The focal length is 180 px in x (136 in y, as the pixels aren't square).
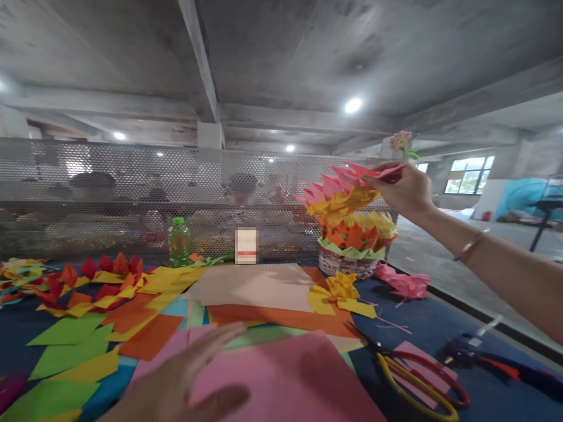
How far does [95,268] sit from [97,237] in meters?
0.38

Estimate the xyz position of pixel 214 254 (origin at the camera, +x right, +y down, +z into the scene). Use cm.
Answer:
(-24.4, 20.8, 63.9)

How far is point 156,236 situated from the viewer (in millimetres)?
707

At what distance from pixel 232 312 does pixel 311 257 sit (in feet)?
1.39

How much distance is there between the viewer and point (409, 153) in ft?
2.31

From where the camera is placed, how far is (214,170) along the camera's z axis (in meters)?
4.31

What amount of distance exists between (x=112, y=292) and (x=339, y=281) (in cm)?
53.6

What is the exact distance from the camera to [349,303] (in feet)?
1.49

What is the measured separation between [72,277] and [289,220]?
132.2cm

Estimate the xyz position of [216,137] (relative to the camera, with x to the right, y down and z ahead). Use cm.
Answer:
(-144.7, -216.2, 393.3)

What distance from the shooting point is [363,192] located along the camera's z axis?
37.5cm

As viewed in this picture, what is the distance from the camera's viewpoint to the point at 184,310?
358 mm

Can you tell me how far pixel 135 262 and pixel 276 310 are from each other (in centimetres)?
41.8

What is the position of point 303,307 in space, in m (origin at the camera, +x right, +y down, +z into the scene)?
(0.046, 0.282, 0.413)

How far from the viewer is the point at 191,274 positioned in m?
0.51

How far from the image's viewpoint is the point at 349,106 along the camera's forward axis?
12.998ft

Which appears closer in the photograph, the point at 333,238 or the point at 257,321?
the point at 257,321

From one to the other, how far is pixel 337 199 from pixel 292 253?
44.3 centimetres

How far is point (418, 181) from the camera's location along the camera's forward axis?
0.31m
